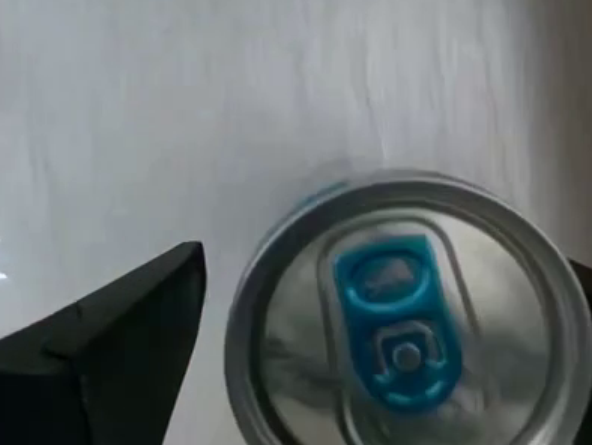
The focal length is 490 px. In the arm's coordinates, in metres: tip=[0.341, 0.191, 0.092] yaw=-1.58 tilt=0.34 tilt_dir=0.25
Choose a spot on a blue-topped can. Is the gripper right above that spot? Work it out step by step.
Blue-topped can: pixel (412, 343)
Going straight down, the gripper lands at: (363, 270)
Offset right in the picture ≈ 0.007 m
Offset up in the picture ≈ -0.003 m
Picture right, in the arm's axes = (cos(yaw), sin(yaw)) = (cos(-1.58), sin(-1.58)) = (-0.009, -1.000)
Picture up, in the arm's axes = (-sin(yaw), cos(yaw)) = (1.000, -0.009)
Move = offset right × picture right + offset up × picture up = 0.007 × (-0.009, -1.000) + (-0.003) × (1.000, -0.009) = (-0.003, -0.007) m
Target = tip + move = (0.341, 0.191) + (-0.003, -0.007) = (0.338, 0.184) m
Distance to move = √((-0.003)² + (-0.007)²) = 0.008 m
Lined up (within 0.02 m)? 0.008 < 0.02, so yes
